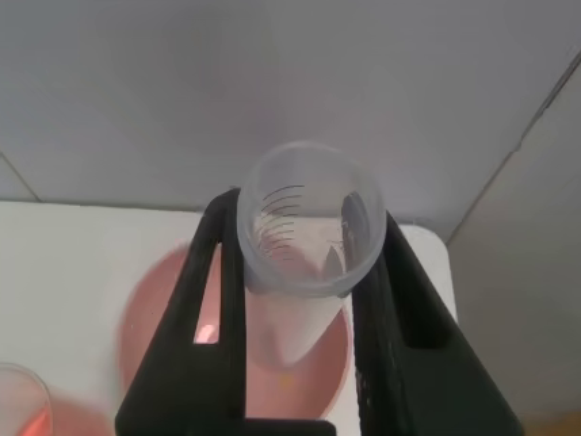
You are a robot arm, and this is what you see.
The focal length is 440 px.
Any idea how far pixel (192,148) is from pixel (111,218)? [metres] About 0.128 m.
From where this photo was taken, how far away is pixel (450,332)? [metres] Pixel (450,332) sits about 0.082 m away.
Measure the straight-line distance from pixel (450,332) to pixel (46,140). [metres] approx 0.343 m
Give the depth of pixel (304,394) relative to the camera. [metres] 0.308 m.
